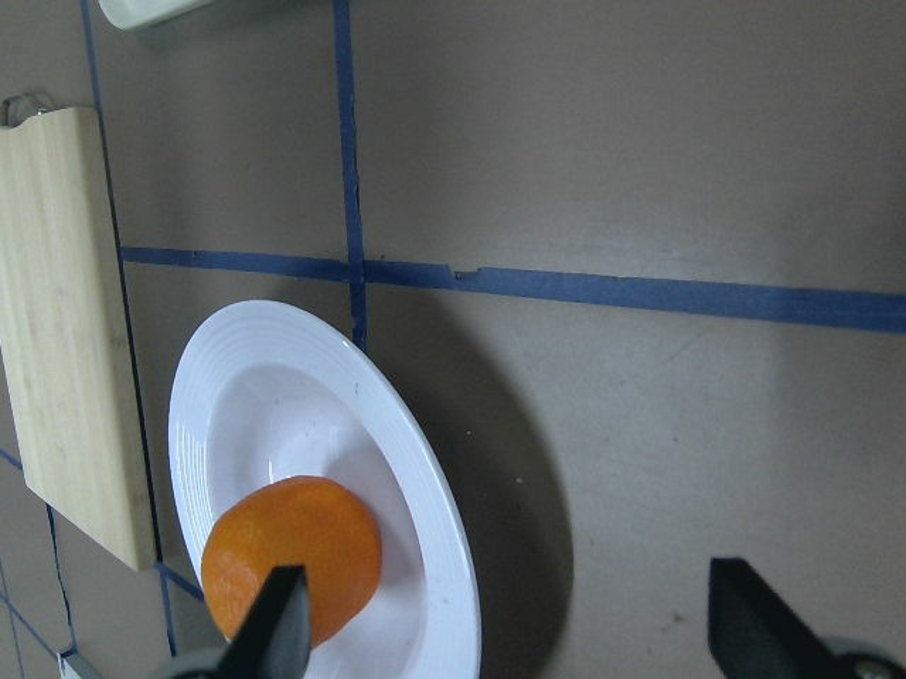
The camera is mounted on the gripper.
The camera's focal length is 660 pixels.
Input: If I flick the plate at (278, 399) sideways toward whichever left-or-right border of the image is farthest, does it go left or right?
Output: right
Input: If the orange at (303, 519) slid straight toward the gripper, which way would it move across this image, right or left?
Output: right
